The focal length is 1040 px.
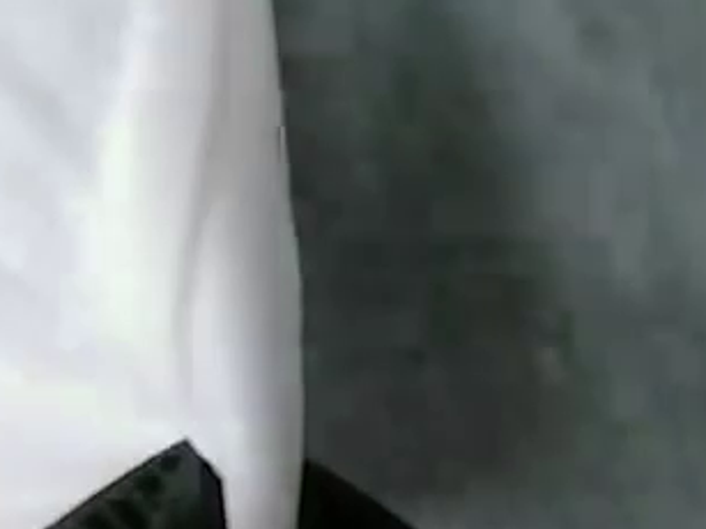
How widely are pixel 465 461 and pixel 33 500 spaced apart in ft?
0.204

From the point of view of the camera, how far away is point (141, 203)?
0.395ft

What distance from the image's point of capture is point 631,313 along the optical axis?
0.414ft

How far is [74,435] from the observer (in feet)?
0.460

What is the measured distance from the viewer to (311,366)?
13.4cm

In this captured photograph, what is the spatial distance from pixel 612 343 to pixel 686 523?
3.3cm

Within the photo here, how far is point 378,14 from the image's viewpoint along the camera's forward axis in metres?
0.110

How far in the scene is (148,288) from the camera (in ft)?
0.413

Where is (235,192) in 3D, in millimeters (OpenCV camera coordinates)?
(-13, -8, 119)

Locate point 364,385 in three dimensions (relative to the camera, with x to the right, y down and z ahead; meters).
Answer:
(0.002, 0.016, 0.137)

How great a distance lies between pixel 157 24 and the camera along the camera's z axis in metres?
0.110

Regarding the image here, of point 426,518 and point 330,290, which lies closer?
point 330,290

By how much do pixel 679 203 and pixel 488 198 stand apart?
21 mm

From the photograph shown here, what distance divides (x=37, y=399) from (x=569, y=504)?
74mm

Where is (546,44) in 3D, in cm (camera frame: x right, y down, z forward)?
(2.0, -2.2, 10.9)

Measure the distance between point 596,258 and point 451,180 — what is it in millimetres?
19

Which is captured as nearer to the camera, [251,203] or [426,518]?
[251,203]

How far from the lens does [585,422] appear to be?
0.446ft

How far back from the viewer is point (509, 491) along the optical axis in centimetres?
14.5

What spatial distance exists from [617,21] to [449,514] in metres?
0.074

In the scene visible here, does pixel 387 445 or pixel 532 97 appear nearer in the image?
pixel 532 97
